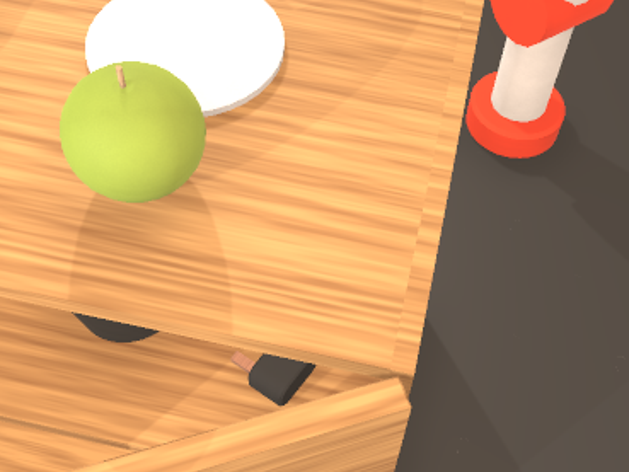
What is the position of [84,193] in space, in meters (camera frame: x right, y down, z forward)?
(-0.102, -0.019, 0.385)

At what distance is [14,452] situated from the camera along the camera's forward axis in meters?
0.654

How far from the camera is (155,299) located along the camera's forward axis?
1.163ft

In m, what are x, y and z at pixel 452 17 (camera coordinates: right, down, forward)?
(0.074, -0.117, 0.455)

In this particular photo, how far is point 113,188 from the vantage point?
0.353 metres

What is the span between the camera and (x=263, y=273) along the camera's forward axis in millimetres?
362

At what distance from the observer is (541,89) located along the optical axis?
78.5 centimetres

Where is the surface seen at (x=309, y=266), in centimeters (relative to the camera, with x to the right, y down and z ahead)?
(-0.2, 1.3, 36.4)

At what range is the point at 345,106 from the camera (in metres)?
0.417

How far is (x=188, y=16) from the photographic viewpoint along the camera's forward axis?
0.446 m

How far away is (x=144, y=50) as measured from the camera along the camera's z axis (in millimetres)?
431

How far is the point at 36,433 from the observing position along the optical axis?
26.07 inches
